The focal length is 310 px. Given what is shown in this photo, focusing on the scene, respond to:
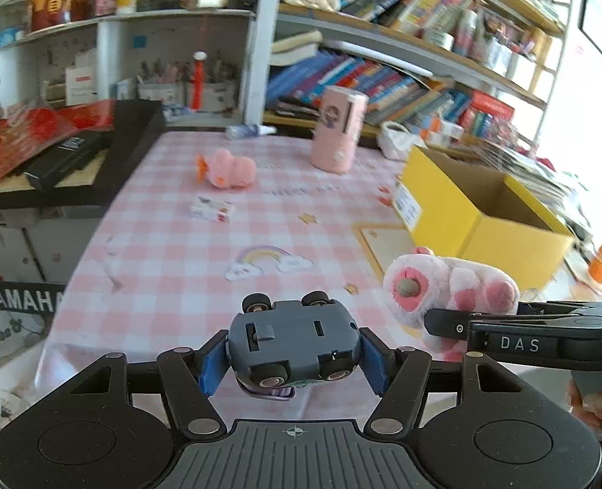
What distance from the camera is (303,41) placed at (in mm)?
647

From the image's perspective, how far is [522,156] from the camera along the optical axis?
764 mm

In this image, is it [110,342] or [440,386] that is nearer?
[440,386]

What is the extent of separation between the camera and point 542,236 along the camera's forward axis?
1.094 ft

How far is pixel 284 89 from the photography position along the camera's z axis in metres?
0.744

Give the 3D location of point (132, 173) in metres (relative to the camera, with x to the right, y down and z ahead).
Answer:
(-0.298, -0.129, 0.491)

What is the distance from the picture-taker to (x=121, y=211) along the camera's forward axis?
1.298 ft

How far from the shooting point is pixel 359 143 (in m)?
0.809

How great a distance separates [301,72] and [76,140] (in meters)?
0.557

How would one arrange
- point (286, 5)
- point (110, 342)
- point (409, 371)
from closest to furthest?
point (409, 371), point (110, 342), point (286, 5)

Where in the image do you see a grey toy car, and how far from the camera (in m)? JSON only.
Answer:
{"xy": [293, 343], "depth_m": 0.116}

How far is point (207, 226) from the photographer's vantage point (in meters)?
0.399

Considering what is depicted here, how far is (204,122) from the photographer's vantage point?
750 mm

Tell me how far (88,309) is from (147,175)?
30.0 cm

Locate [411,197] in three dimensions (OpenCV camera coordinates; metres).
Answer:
(0.175, -0.076, 0.473)

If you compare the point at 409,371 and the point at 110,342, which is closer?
the point at 409,371

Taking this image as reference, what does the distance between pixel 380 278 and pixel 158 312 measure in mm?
257

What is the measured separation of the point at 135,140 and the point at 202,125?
0.835 feet
